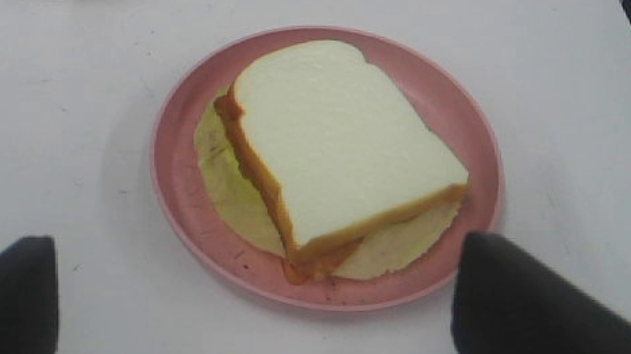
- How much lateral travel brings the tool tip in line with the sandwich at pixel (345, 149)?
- 5.4 cm right
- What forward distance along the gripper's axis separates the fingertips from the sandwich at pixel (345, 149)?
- roughly 24.1 cm
